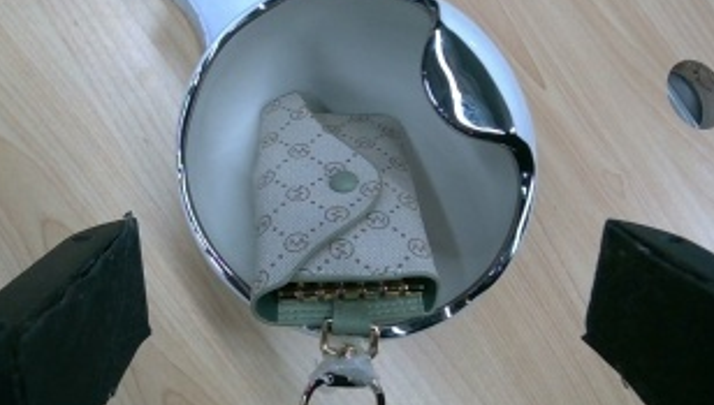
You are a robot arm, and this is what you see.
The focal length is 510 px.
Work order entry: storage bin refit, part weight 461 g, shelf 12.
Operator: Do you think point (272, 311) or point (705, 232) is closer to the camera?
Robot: point (272, 311)
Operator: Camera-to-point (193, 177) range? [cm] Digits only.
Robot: 18.6
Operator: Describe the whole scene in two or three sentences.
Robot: A beige patterned key case with green trim lies in a round, pale container with a shiny chrome rim, on a light wood-grain surface. A metal ring hangs from the case over the container's edge. Two dark gripper fingers come in from the left and right, and part of a round hole shows at the right edge.
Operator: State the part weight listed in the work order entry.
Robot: 461 g
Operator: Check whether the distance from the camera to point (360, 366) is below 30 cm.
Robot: yep
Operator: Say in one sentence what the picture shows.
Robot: The picture shows a patterned key case resting in a chrome-rimmed round container between two dark gripper fingers.
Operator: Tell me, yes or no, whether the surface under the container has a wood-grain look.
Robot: Yes, the surface has a light wood-grain look.
